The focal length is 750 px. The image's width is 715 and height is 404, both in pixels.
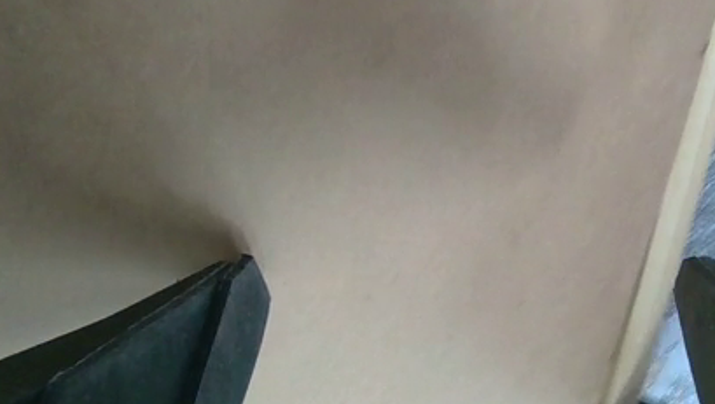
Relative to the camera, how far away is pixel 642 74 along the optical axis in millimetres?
177

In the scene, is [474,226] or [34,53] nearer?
[34,53]

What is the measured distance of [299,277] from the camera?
163 millimetres

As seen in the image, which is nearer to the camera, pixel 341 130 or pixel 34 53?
pixel 34 53

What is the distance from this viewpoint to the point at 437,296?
18.4 cm

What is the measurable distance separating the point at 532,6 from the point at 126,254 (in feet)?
0.303

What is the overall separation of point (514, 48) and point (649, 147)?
6.0cm

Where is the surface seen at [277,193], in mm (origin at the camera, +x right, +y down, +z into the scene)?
(-15, -2, 150)

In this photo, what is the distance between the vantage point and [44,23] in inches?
4.58

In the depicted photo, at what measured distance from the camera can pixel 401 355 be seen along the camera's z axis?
18.9cm

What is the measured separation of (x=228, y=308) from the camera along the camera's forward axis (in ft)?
0.457

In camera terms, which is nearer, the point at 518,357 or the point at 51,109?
the point at 51,109

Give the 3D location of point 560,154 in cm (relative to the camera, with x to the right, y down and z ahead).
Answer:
(5.0, -1.2, 17.9)

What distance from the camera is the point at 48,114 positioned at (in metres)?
0.123

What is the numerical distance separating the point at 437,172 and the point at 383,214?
0.015 m

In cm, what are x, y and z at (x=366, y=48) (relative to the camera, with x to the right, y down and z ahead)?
(0.2, -2.9, 14.1)

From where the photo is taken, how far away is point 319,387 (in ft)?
0.600

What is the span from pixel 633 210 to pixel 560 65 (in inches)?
2.37

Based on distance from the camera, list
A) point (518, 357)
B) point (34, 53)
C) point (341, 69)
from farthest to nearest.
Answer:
point (518, 357) > point (341, 69) > point (34, 53)

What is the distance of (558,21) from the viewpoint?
0.158 metres

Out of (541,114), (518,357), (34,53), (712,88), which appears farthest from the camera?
(518,357)

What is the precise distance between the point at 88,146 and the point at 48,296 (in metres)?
0.029

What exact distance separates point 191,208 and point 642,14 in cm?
10.9
